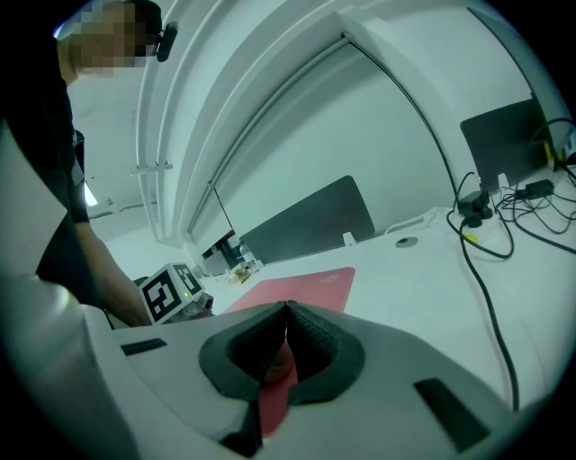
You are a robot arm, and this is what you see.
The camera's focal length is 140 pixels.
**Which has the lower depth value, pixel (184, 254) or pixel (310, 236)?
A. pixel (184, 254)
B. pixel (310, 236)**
B. pixel (310, 236)

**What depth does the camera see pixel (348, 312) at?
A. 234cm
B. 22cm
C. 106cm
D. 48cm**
B. 22cm

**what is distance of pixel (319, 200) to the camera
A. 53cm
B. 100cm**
A. 53cm

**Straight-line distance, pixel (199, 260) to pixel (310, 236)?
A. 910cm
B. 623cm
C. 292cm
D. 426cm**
C. 292cm

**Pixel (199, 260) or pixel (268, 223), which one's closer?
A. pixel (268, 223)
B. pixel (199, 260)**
A. pixel (268, 223)

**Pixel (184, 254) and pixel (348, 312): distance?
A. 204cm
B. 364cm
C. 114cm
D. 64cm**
B. 364cm

